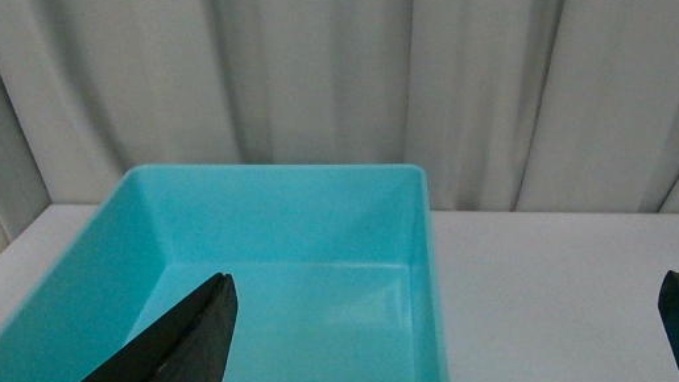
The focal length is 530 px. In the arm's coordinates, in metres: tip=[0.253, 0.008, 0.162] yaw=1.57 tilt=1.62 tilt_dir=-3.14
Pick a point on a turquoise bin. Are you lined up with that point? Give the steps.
Turquoise bin: at (425, 240)
Spot straight below the gripper: below the picture
Gap right in the picture ≈ 0.017 m
Gap up in the picture ≈ 0.214 m
Picture right, in the arm's axes = (cos(yaw), sin(yaw)) = (cos(1.57), sin(1.57)) = (0.001, 1.000)
Picture up, in the arm's axes = (-sin(yaw), cos(yaw)) = (-1.000, 0.001)
Move = gap right × picture right + gap up × picture up = 0.017 × (0.001, 1.000) + 0.214 × (-1.000, 0.001) = (-0.214, 0.017) m
Target = tip + move = (0.253, 0.008) + (-0.214, 0.017) = (0.039, 0.025) m
Length of the move = √((-0.214)² + 0.017²) = 0.215 m
Lined up (within 0.02 m)? 0.215 ≥ 0.02, so no
